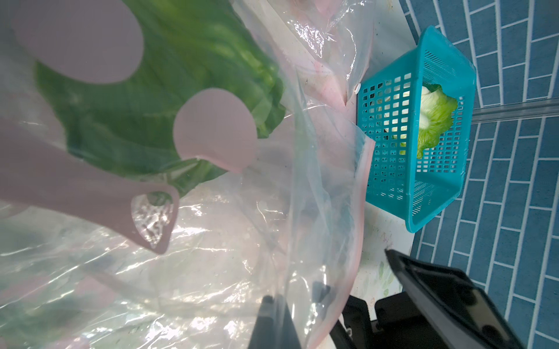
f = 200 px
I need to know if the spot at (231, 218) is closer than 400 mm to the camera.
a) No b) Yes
b

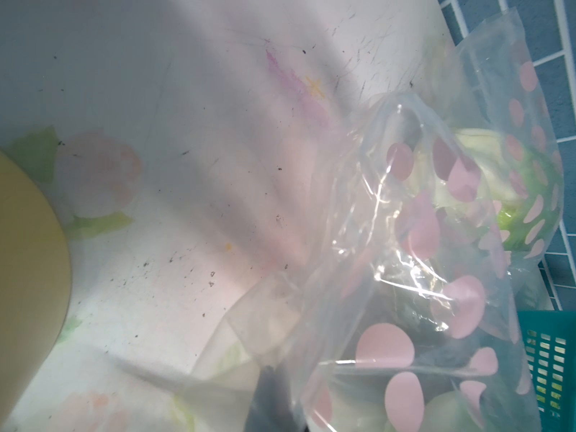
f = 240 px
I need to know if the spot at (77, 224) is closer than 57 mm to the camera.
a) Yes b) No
b

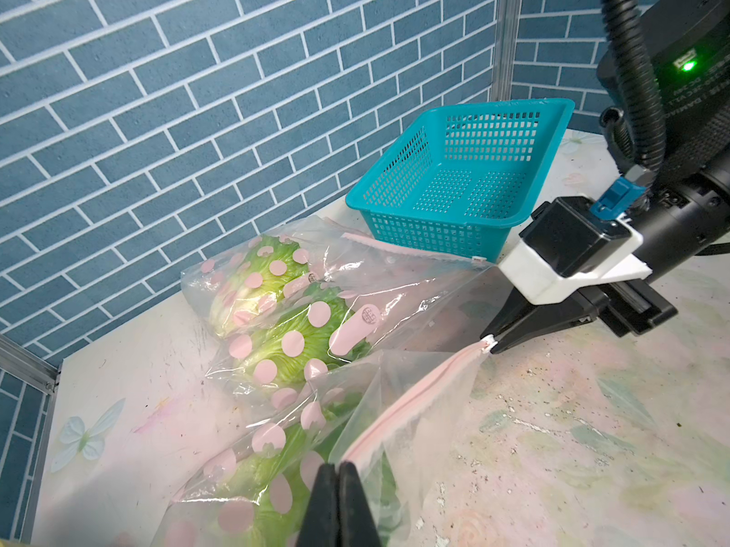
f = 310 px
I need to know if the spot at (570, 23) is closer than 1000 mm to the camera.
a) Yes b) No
a

